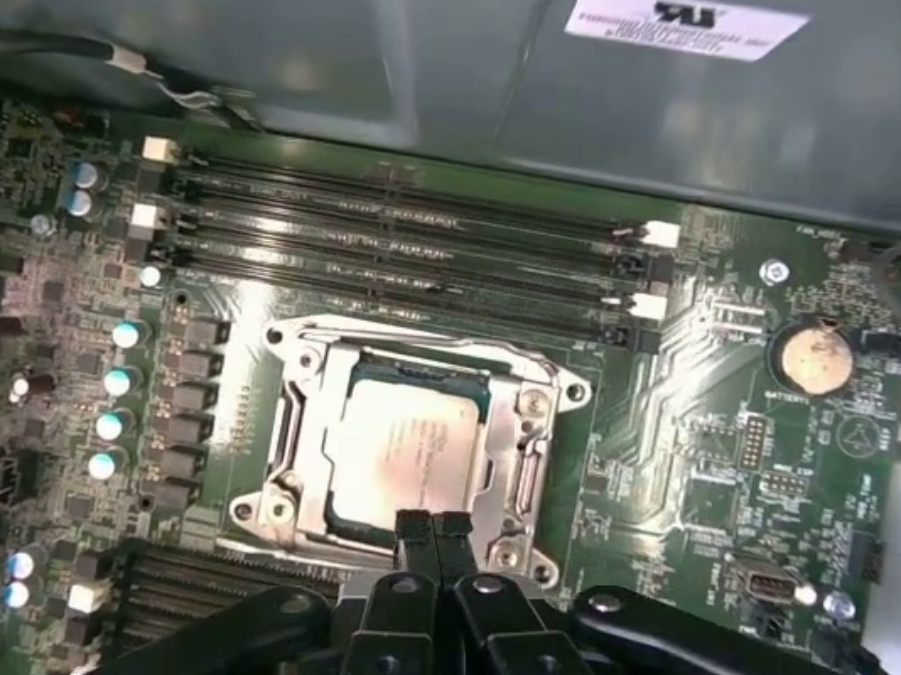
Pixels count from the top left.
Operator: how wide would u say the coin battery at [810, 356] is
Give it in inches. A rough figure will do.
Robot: Around 1 inch across.
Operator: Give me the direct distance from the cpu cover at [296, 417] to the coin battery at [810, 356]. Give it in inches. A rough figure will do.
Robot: Around 6 inches, point to point.
